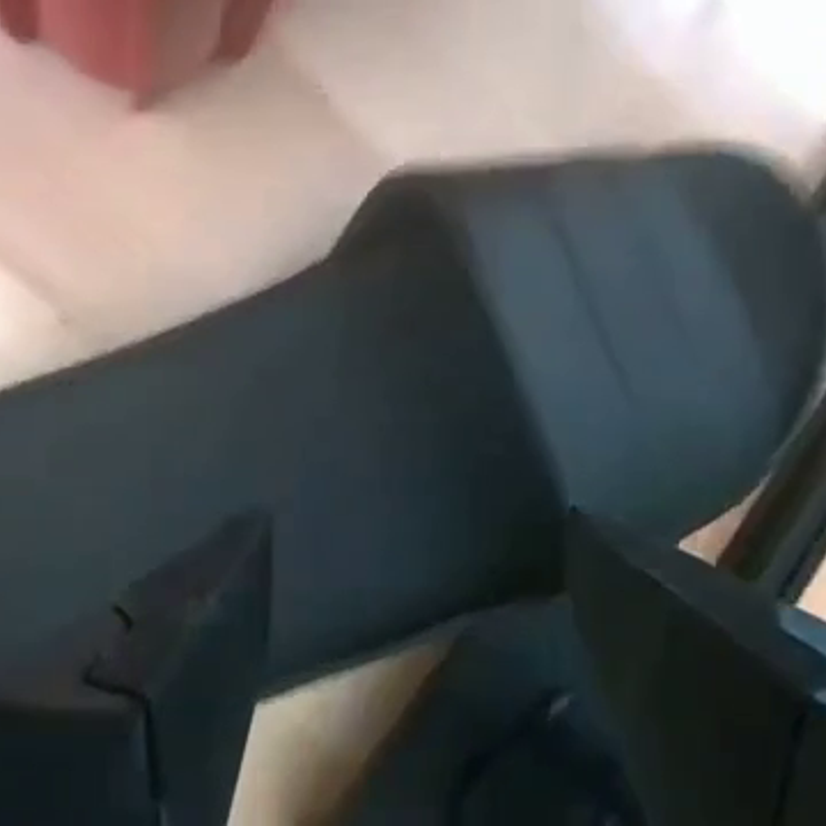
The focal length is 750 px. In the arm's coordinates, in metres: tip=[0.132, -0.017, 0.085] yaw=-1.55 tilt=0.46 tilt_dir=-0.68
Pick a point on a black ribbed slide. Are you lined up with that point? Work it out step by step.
Black ribbed slide: pixel (320, 460)
Going straight down, the gripper lands at: (323, 486)
Error right in the image ≈ 0.000 m
Error up in the image ≈ 0.006 m
Image right, in the arm's axes = (cos(yaw), sin(yaw)) = (cos(-1.55), sin(-1.55)) = (0.021, -1.000)
Image up, in the arm's axes = (-sin(yaw), cos(yaw)) = (1.000, 0.021)
Move = error right × image right + error up × image up = 0.000 × (0.021, -1.000) + 0.006 × (1.000, 0.021) = (0.006, 0.000) m
Target = tip + move = (0.132, -0.017) + (0.006, 0.000) = (0.138, -0.017) m
Length of the move = √(0.006² + 0.000²) = 0.006 m
Lined up (within 0.02 m)? 0.006 < 0.02, so yes
